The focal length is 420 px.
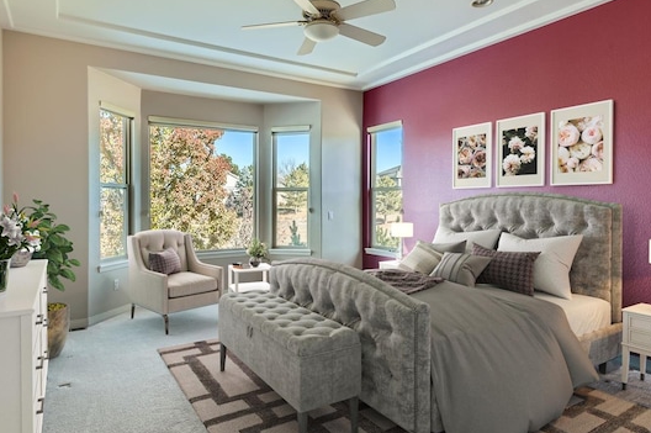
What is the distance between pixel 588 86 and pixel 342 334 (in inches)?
122

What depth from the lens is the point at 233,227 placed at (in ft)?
20.7

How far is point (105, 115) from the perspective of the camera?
488 centimetres

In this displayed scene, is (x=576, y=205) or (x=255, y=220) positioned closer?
(x=576, y=205)

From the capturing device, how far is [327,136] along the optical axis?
6.11m

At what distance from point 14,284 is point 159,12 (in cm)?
273

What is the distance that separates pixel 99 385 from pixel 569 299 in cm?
357

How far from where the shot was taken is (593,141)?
3.65 m

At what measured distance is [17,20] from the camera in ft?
12.7

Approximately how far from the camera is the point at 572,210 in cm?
364

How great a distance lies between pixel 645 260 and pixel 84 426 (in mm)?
4123

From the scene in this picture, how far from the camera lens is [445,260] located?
11.9 ft

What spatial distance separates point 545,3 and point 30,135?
4.94 metres

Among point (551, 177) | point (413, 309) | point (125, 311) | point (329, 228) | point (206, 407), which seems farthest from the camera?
point (329, 228)

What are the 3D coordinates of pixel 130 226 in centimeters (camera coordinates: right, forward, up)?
(-243, 525, -12)

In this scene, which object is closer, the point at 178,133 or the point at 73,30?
the point at 73,30

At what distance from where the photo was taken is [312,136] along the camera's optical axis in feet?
20.1

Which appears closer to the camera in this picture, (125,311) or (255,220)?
(125,311)

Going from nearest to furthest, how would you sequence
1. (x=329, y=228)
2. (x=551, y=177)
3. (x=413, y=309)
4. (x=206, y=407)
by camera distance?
(x=413, y=309)
(x=206, y=407)
(x=551, y=177)
(x=329, y=228)

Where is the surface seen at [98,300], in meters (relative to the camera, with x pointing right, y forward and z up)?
(-2.47, 4.60, -0.91)

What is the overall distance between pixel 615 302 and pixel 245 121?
4.96 meters

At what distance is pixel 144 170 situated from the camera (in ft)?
18.0

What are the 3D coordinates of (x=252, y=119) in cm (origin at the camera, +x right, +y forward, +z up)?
(-110, 630, 145)
